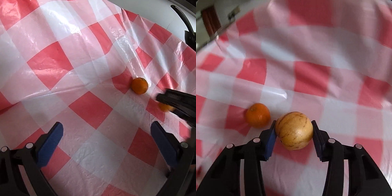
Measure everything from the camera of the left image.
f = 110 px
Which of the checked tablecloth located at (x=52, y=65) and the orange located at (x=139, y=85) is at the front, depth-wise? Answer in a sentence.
Between the checked tablecloth located at (x=52, y=65) and the orange located at (x=139, y=85), the one more in the foreground is the checked tablecloth.
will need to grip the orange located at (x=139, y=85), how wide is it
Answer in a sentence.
The orange located at (x=139, y=85) is roughly 4.1 cm across.
